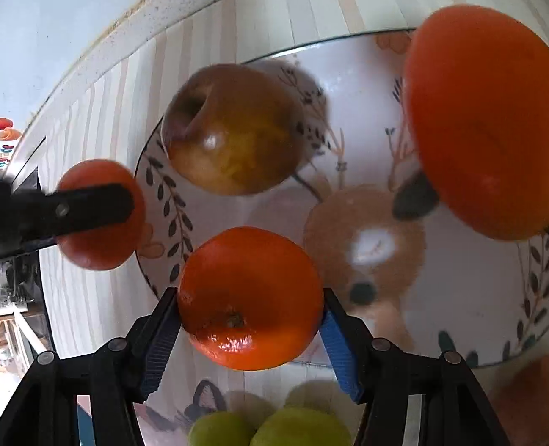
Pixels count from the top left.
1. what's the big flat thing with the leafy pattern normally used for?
serving or holding food
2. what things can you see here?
a dark gripper, several orange or reddish round fruits, a brownish-yellow apple-like fruit, some green fruits and a leaf-patterned plate on a striped surface.
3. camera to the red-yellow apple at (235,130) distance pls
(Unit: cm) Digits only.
8.8
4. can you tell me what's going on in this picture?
a gripper with dark fingers is reaching around a round orange fruit above a leaf-patterned surface, with more fruit around it.
